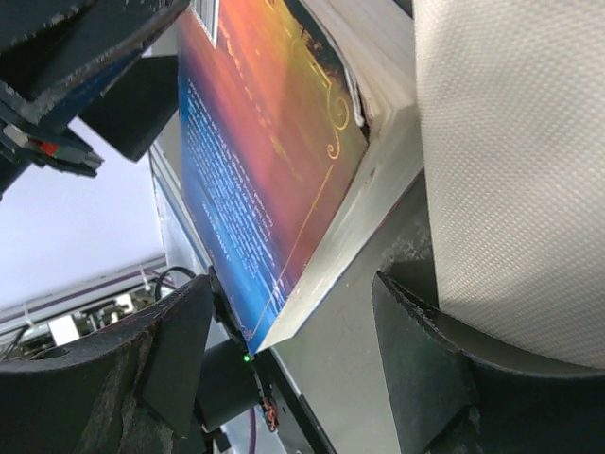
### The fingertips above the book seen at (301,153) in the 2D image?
nope

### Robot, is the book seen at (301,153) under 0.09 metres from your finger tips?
yep

